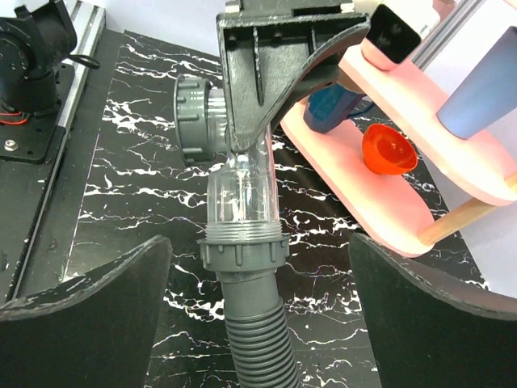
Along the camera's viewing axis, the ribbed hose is 22 cm out.
